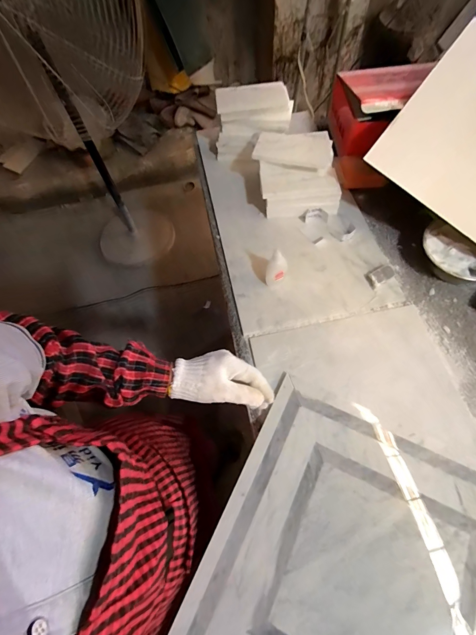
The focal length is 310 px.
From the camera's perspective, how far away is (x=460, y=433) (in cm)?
43.3

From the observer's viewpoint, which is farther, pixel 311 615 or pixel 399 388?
pixel 399 388

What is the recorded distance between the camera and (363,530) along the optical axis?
1.250ft

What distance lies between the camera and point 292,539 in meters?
0.384

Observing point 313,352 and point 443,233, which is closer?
point 313,352

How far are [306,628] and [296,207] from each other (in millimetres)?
662

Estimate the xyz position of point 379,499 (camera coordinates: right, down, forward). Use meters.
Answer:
(0.193, 0.248, 0.395)

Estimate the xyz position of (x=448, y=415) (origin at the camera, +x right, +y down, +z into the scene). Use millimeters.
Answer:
(323, 151, 447)

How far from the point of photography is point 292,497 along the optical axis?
40.6cm

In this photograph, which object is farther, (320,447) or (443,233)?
(443,233)

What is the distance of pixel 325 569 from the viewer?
36.7 cm

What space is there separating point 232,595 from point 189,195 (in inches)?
70.46

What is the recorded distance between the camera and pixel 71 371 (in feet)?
1.174

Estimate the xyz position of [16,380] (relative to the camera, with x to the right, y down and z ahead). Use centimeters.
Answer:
(-13.5, 3.9, 19.0)

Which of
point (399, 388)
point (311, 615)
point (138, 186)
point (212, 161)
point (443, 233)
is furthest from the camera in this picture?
point (138, 186)

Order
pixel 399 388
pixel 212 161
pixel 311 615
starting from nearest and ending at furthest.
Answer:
pixel 311 615
pixel 399 388
pixel 212 161

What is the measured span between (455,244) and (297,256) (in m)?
0.293

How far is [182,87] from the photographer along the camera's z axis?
177.8 cm

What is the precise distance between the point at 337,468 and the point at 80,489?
345mm

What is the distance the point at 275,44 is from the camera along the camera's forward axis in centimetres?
155.6

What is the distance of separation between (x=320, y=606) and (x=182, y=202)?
5.916 ft

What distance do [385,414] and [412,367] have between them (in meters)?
0.100

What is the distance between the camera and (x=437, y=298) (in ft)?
1.807
